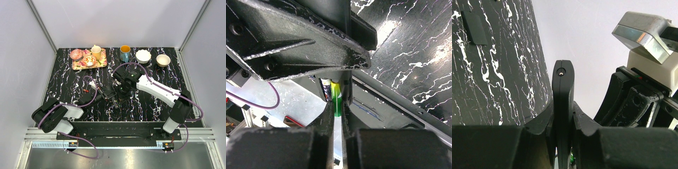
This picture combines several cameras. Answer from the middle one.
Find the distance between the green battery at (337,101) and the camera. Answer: 5.4 in.
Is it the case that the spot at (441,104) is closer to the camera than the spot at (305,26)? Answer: No.
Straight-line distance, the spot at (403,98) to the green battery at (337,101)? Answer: 9.1 in.
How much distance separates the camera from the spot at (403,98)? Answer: 12.4 in.
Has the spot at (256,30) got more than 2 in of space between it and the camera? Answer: Yes.
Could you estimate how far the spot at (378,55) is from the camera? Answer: 10.4 in.
